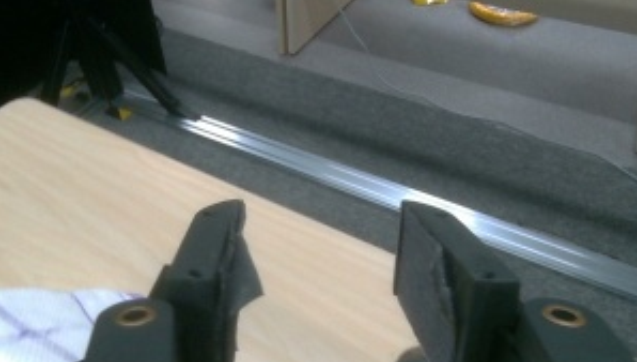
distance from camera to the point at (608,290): 107 centimetres
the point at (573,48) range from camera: 175 centimetres
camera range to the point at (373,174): 131 centimetres
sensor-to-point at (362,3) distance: 199 centimetres
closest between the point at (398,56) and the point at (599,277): the point at (599,277)
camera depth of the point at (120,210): 42 centimetres
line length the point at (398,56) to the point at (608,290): 100 centimetres
